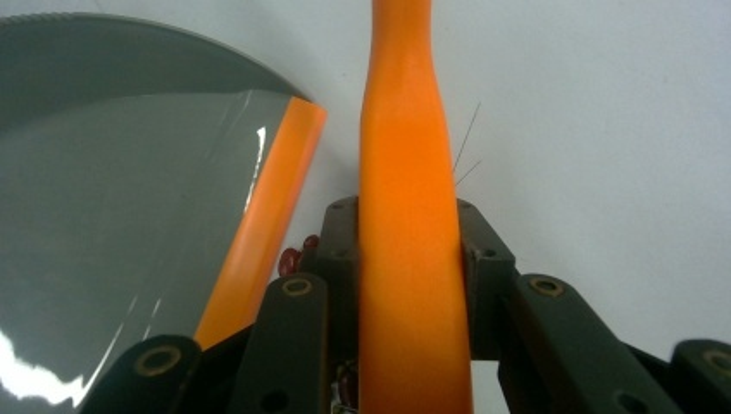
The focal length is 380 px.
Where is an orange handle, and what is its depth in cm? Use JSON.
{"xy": [414, 345], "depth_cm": 7.4}
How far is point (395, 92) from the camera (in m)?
0.099
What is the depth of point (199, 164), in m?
0.162
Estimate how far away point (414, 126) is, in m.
0.095
